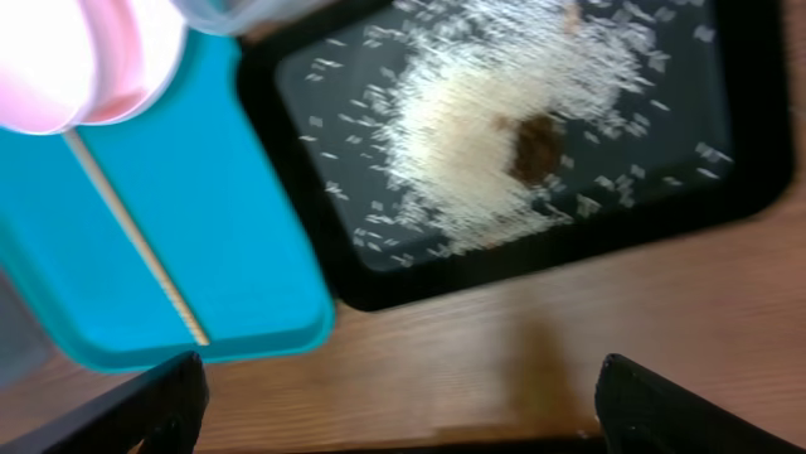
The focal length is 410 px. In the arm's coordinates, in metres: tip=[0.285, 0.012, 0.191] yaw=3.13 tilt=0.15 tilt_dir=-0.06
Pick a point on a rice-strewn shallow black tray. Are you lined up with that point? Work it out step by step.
Rice-strewn shallow black tray: at (707, 169)
Where the gripper would land: (445, 158)
Offset right in the image ≈ 0.159 m
Offset up in the image ≈ 0.002 m
Image right, in the arm's axes = (cos(yaw), sin(yaw)) = (cos(3.13), sin(3.13)) = (-1.000, 0.012)
Image up, in the arm's axes = (-sin(yaw), cos(yaw)) = (-0.012, -1.000)
Move = offset right · image right + offset up · image up = 0.159 · (-1.000, 0.012) + 0.002 · (-0.012, -1.000) = (-0.159, 0.000) m
Goal = tip + move = (0.285, 0.012) + (-0.159, 0.000) = (0.126, 0.012) m
Length of the move = √((-0.159)² + 0.000²) = 0.159 m
Lined up (within 0.02 m)? 0.159 ≥ 0.02, so no
